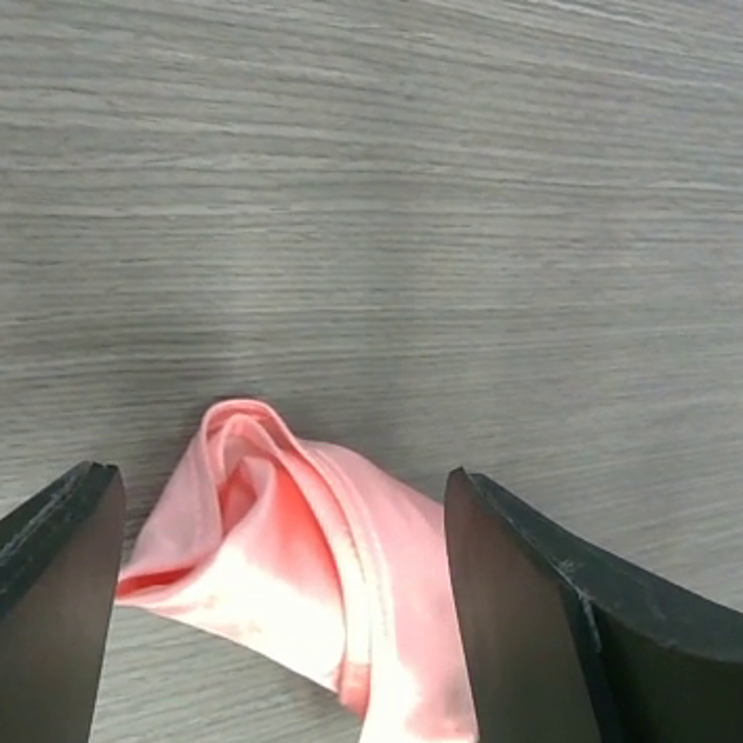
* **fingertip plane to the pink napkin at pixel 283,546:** 17 mm
